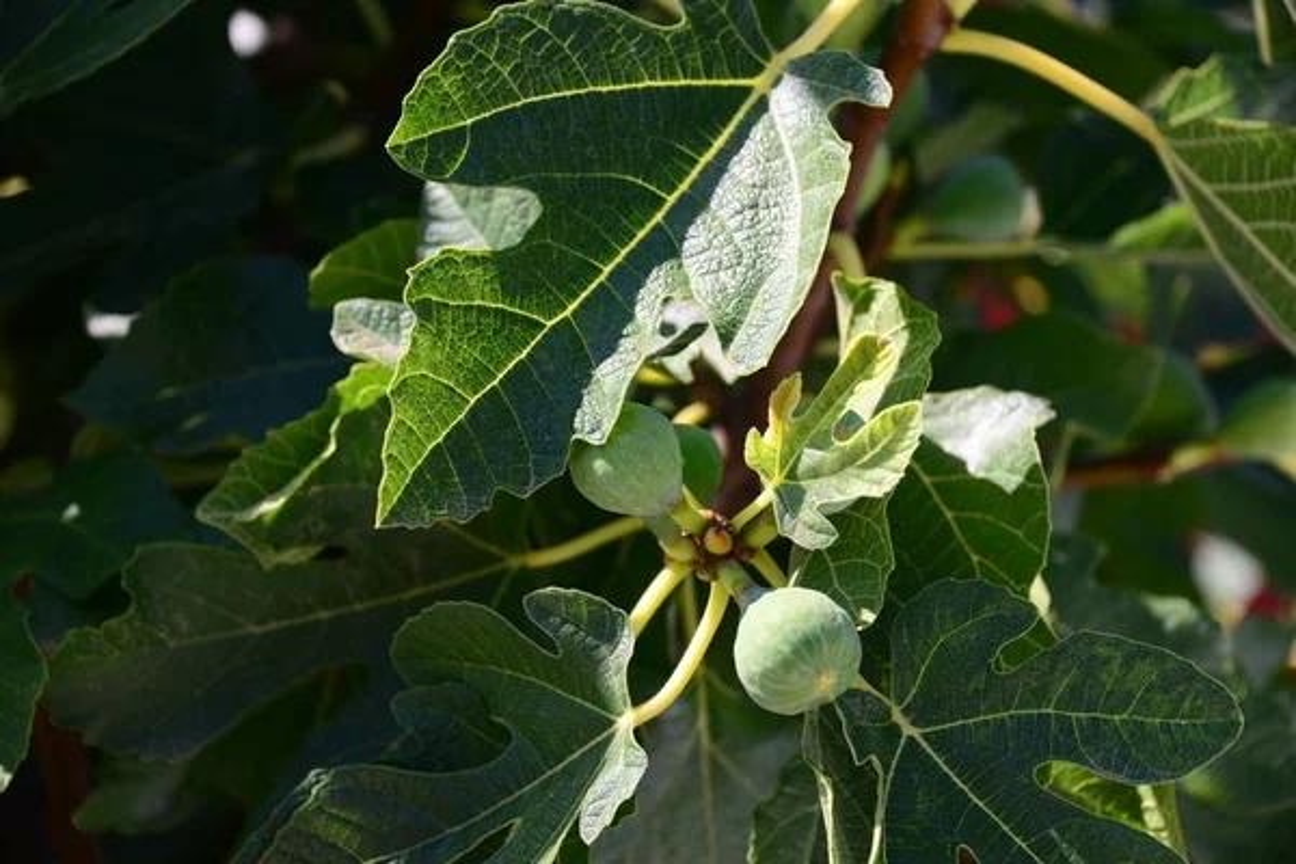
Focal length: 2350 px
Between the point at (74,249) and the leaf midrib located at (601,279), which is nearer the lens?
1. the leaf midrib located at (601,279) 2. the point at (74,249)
1. the leaf midrib located at (601,279)
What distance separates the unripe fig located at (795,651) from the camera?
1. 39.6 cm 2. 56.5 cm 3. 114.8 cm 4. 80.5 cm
2. 56.5 cm
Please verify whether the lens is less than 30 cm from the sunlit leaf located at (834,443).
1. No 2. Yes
1. No
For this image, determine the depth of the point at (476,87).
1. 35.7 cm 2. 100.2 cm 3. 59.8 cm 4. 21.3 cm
3. 59.8 cm
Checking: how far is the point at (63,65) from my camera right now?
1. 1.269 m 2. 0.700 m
2. 0.700 m
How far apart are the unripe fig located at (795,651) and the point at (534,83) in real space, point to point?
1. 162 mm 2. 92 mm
1. 162 mm
